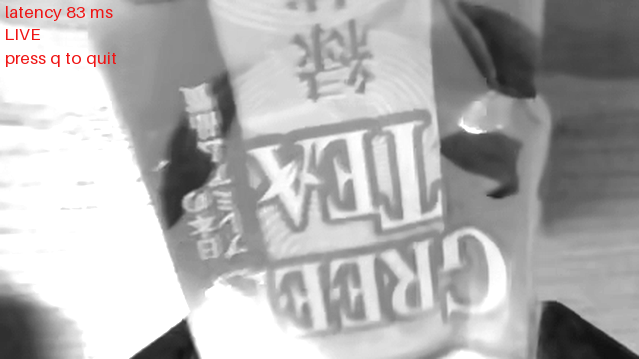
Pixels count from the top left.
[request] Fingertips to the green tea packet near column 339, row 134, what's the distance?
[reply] 0.050 meters
